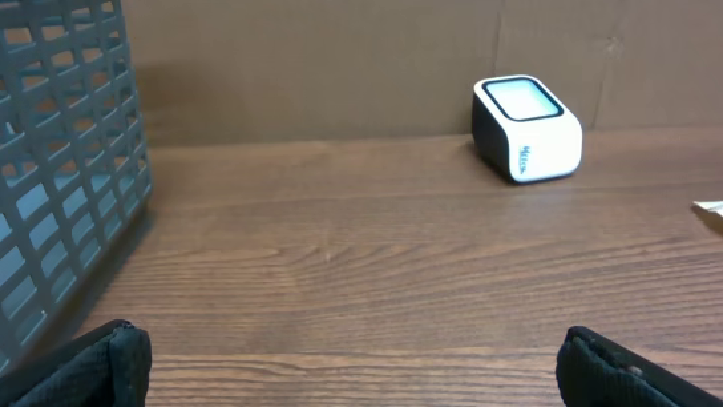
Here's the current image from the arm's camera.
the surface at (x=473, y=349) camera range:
30.1 cm
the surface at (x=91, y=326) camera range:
33.3 cm
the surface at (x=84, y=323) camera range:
33.5 cm
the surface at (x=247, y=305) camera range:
34.6 cm
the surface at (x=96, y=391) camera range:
8.0 cm
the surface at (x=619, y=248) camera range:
38.5 cm
